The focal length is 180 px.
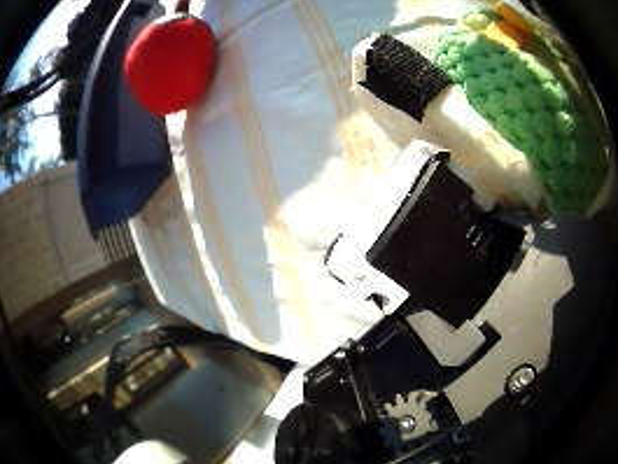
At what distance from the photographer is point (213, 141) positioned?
0.116 meters

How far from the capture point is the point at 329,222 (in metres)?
0.102

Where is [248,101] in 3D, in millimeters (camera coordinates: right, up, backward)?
(-39, 87, -95)

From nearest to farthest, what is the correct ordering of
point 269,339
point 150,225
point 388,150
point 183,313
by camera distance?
point 388,150
point 269,339
point 150,225
point 183,313

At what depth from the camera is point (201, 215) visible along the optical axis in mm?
149

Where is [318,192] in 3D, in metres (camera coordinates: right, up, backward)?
(0.005, 0.022, -0.099)

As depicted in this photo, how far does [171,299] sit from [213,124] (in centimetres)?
34.9

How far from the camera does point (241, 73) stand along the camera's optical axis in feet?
0.291

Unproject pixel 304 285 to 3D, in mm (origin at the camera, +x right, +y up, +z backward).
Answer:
(-3, -39, -126)

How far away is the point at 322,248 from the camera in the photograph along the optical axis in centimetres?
11.0

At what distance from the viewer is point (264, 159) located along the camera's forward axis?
105 mm

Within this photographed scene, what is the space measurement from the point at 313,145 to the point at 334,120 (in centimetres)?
1.8

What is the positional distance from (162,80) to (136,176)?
86mm

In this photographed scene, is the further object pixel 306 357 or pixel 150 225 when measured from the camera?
pixel 150 225

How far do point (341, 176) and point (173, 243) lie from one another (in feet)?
0.745

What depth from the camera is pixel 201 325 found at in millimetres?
251

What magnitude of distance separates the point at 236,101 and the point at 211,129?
3.3cm

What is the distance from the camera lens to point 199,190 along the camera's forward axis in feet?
0.458

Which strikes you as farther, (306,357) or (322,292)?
(306,357)

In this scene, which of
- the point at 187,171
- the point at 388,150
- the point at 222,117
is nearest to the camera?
the point at 388,150

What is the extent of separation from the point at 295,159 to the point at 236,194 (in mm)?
55

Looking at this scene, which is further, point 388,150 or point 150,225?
point 150,225

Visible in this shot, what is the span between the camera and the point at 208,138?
0.118m
